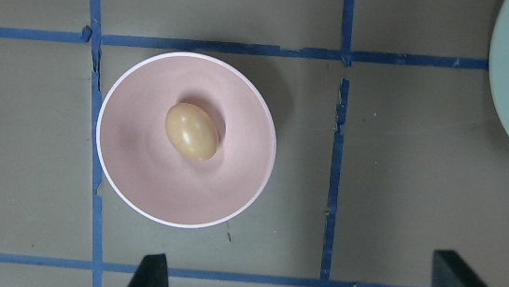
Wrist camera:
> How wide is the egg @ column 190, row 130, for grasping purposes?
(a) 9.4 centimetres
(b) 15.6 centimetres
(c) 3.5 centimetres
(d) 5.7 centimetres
d
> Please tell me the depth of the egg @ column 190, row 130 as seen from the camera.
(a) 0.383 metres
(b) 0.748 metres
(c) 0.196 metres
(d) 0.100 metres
a
